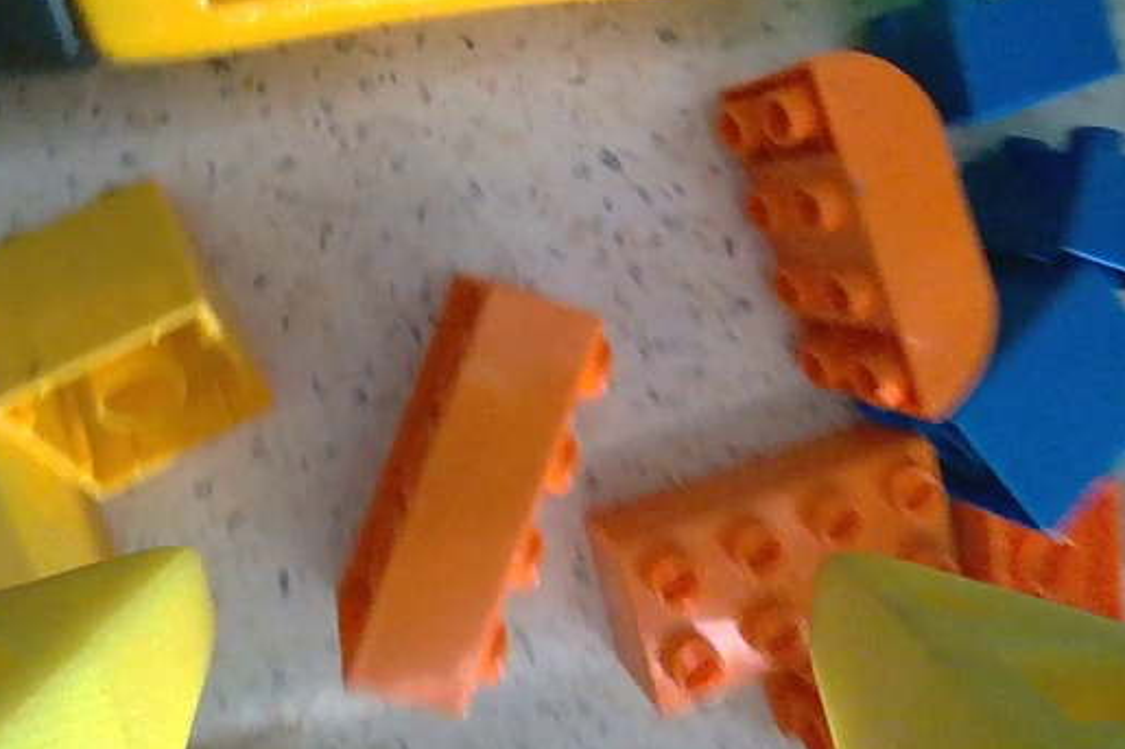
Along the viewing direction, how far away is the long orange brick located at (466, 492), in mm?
~125 millimeters
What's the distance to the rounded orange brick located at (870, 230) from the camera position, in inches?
~5 inches
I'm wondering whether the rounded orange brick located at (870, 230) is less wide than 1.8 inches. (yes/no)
Yes
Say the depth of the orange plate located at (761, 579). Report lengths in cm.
~15 centimeters
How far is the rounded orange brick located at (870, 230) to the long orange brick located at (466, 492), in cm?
~8 centimeters
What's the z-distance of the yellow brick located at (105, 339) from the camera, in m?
~0.11 meters
